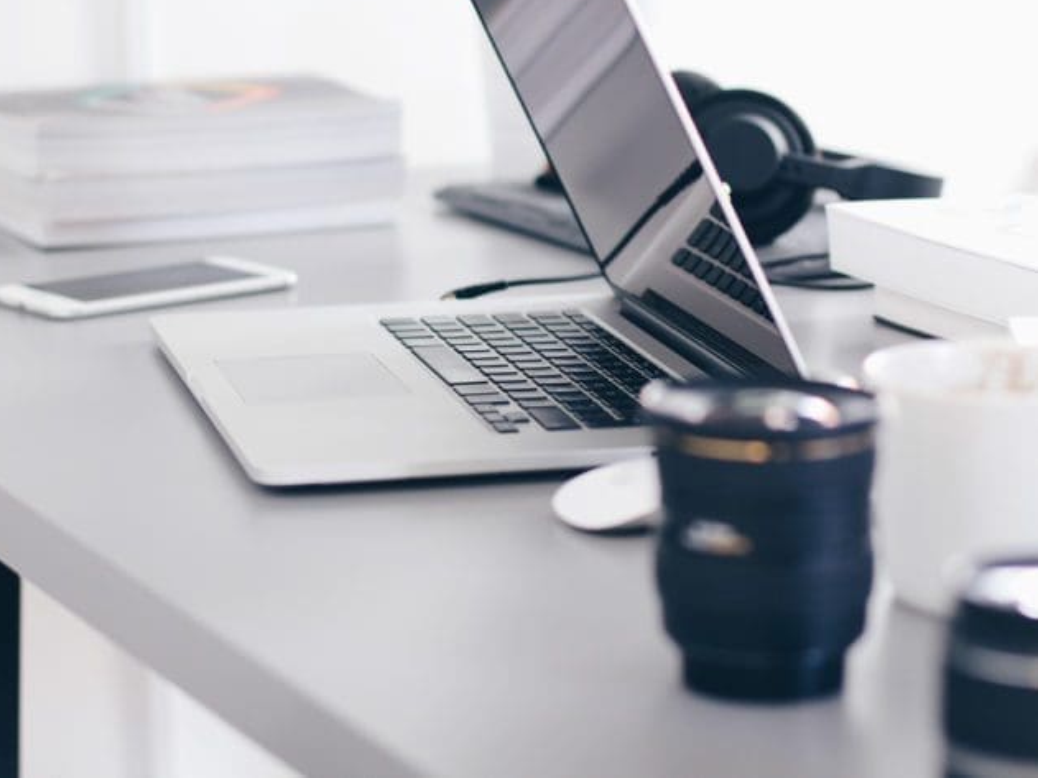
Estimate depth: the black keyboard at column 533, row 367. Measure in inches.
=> ~56.2 inches.
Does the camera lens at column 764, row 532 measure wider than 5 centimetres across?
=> Yes.
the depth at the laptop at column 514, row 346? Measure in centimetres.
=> ~147.3 centimetres.
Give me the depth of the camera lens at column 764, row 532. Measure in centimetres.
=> ~102.9 centimetres.
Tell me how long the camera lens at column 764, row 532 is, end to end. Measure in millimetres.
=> ~105 millimetres.
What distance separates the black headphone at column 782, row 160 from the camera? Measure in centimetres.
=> ~172.0 centimetres.
